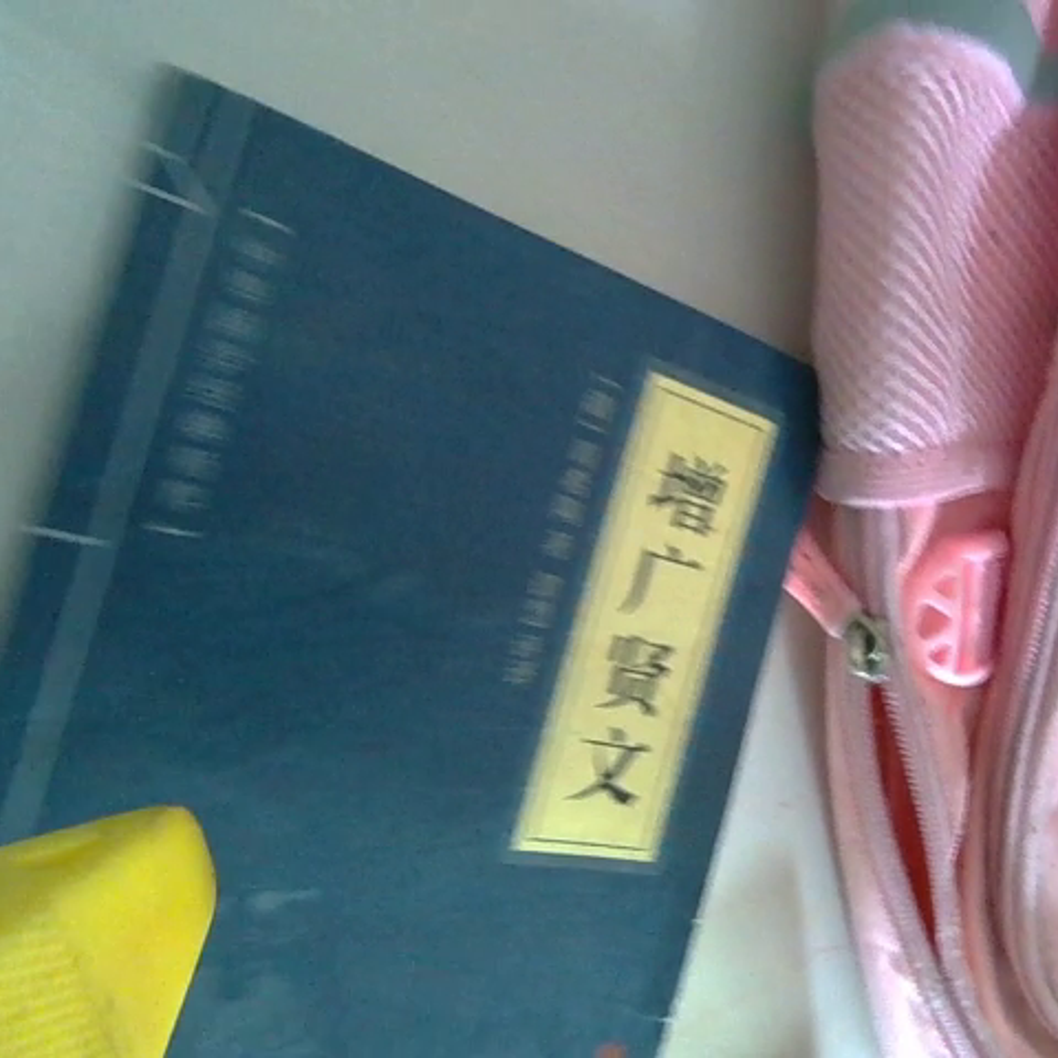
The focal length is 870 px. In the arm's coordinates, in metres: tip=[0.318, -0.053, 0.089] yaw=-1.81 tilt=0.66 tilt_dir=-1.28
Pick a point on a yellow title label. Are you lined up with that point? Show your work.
Yellow title label: at (638, 618)
Where the gripper would land if lowered vertically: (431, 696)
Offset right in the image ≈ 0.040 m
Offset up in the image ≈ 0.009 m
Image right, in the arm's axes = (cos(yaw), sin(yaw)) = (cos(-1.81), sin(-1.81)) = (-0.237, -0.972)
Image up, in the arm's axes = (-sin(yaw), cos(yaw)) = (0.972, -0.237)
Move = offset right * image right + offset up * image up = 0.040 * (-0.237, -0.972) + 0.009 * (0.972, -0.237) = (-0.001, -0.041) m
Goal = tip + move = (0.318, -0.053) + (-0.001, -0.041) = (0.317, -0.094) m
Length of the move = sqrt((-0.001)^2 + (-0.041)^2) = 0.041 m
Lined up (within 0.02 m)? 0.041 >= 0.02, so no
